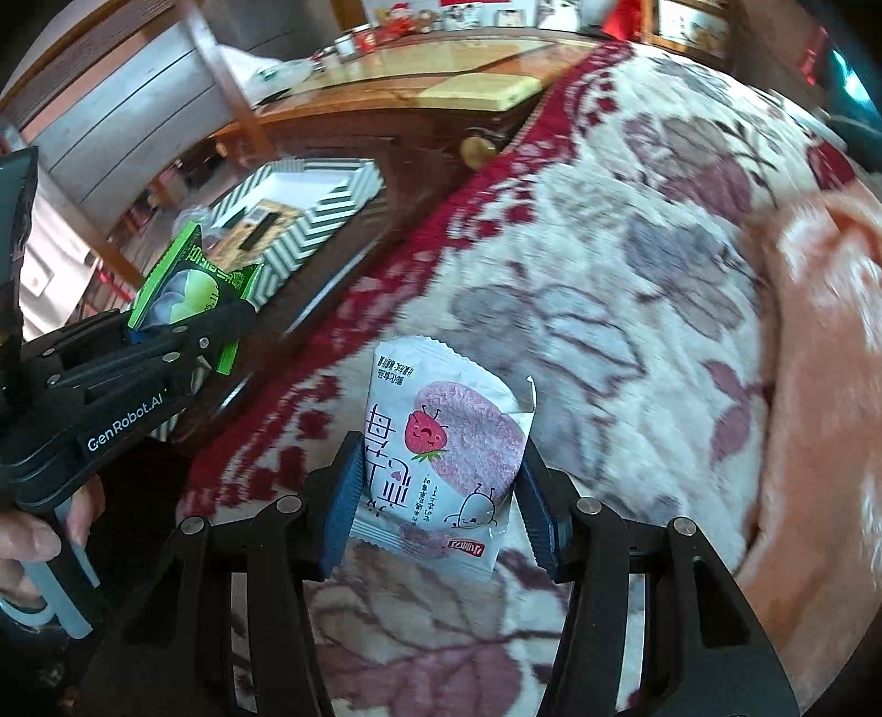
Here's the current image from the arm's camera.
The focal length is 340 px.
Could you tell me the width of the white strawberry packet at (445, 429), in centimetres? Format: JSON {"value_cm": 4.9}
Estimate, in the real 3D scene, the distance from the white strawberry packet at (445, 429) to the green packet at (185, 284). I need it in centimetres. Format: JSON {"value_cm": 13.4}
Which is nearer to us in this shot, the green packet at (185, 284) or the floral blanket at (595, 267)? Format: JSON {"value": "green packet"}
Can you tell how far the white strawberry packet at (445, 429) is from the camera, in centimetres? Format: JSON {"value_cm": 10.1}
